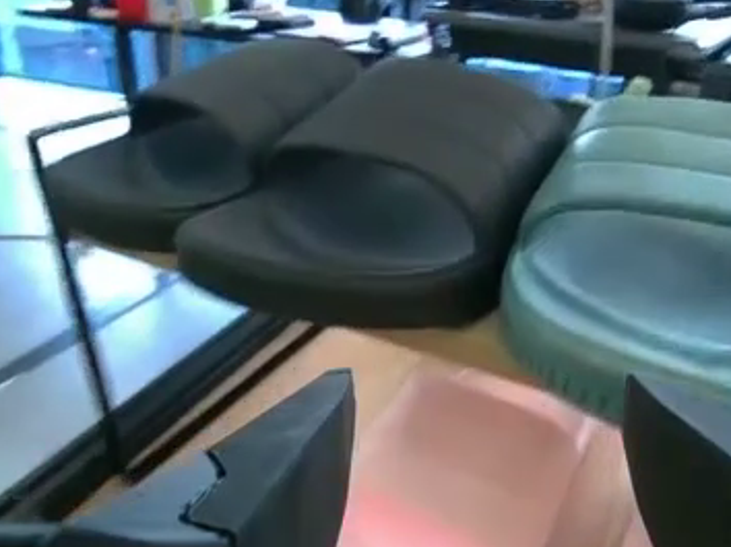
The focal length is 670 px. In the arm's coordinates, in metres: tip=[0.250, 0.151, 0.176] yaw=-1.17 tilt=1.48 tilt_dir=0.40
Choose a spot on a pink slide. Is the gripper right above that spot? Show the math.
Pink slide: pixel (473, 465)
Going straight down, the gripper lands at: (482, 492)
Offset right in the picture ≈ 0.015 m
Offset up in the picture ≈ 0.140 m
Picture right, in the arm's axes = (cos(yaw), sin(yaw)) = (cos(-1.17), sin(-1.17)) = (0.390, -0.921)
Picture up, in the arm's axes = (-sin(yaw), cos(yaw)) = (0.921, 0.390)
Move = offset right * picture right + offset up * picture up = 0.015 * (0.390, -0.921) + 0.140 * (0.921, 0.390) = (0.135, 0.041) m
Goal = tip + move = (0.250, 0.151) + (0.135, 0.041) = (0.385, 0.192) m
Distance to move = sqrt(0.135^2 + 0.041^2) = 0.141 m
Lined up (within 0.02 m)? 0.141 >= 0.02, so no
